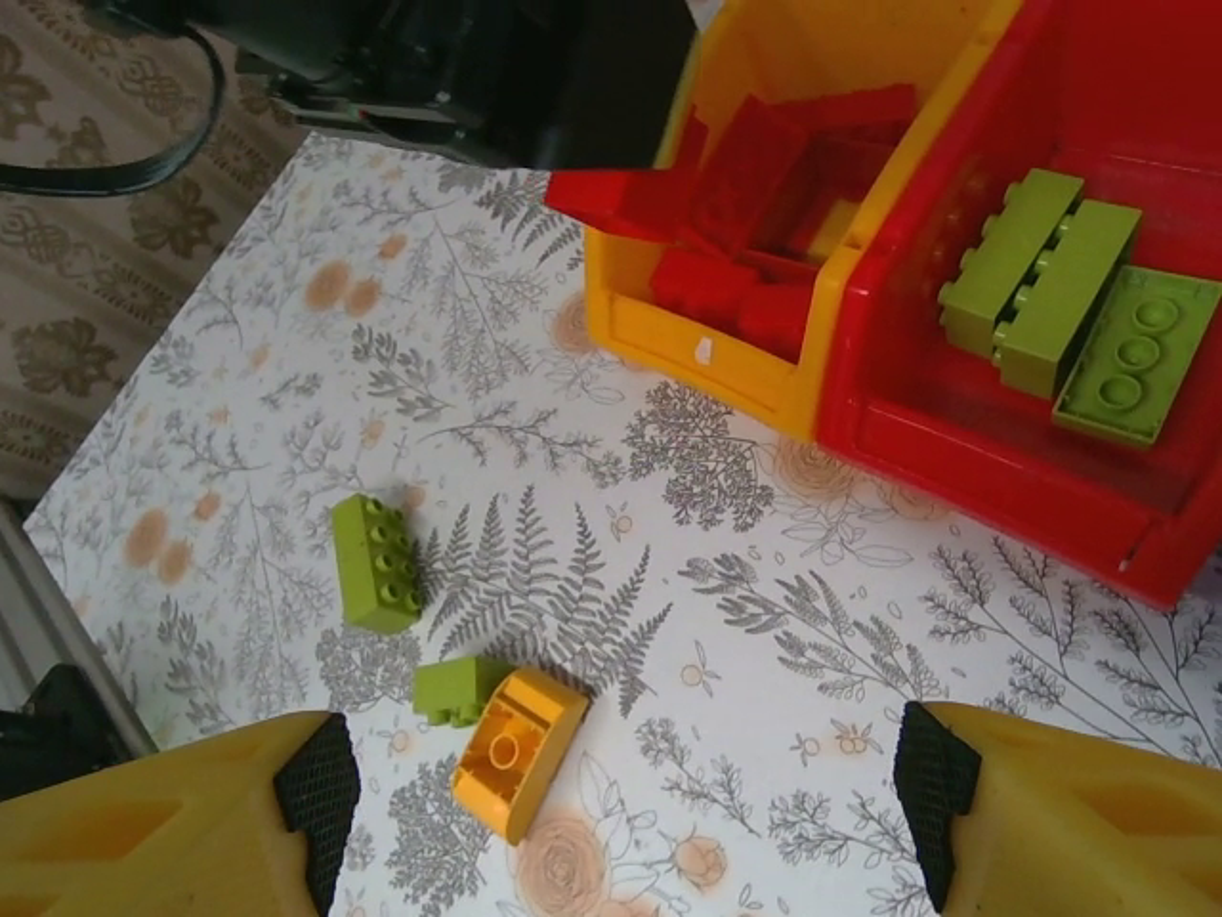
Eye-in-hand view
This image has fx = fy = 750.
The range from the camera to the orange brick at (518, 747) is 11.5 inches.
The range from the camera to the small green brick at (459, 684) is 11.9 inches.
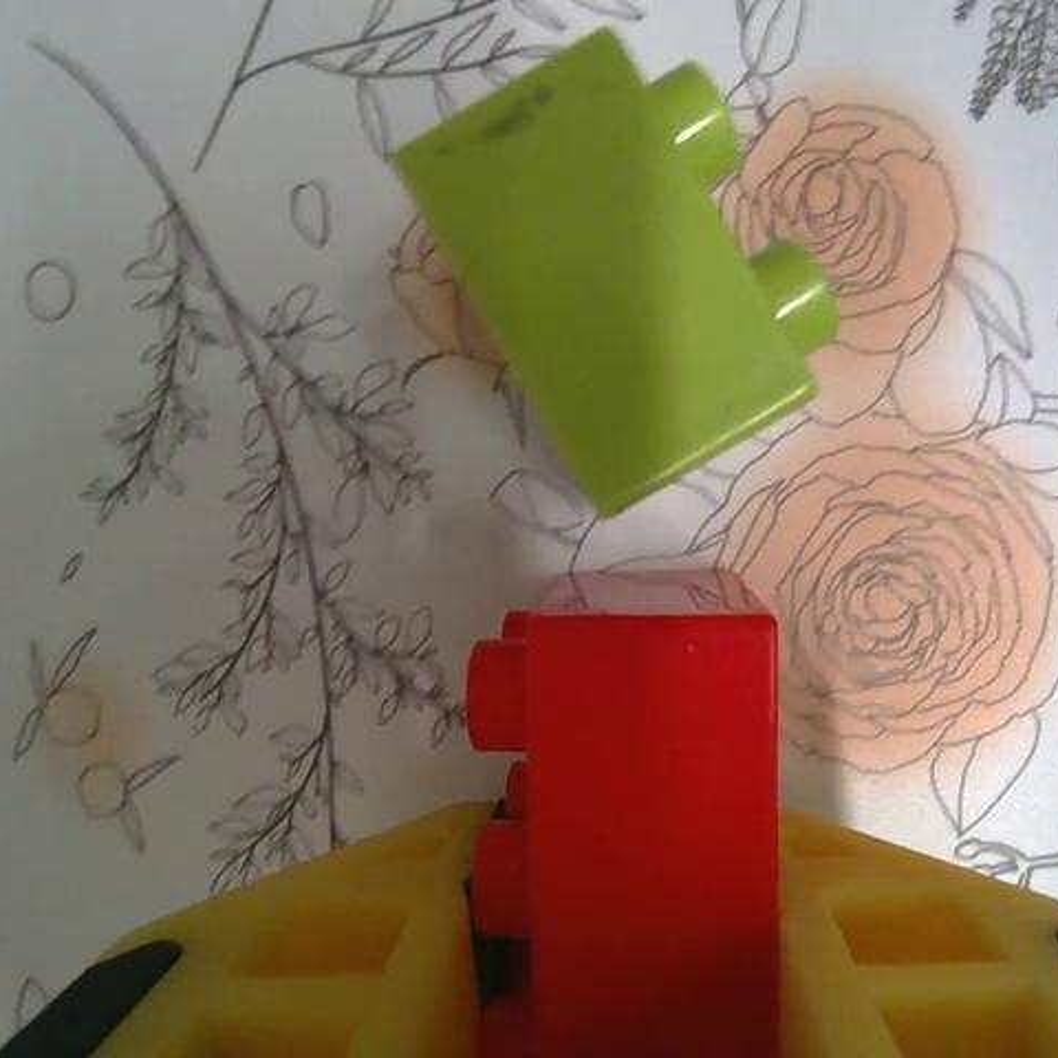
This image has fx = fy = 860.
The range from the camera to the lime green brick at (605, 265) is 2.5 inches.
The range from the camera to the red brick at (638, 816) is 2.6 inches.
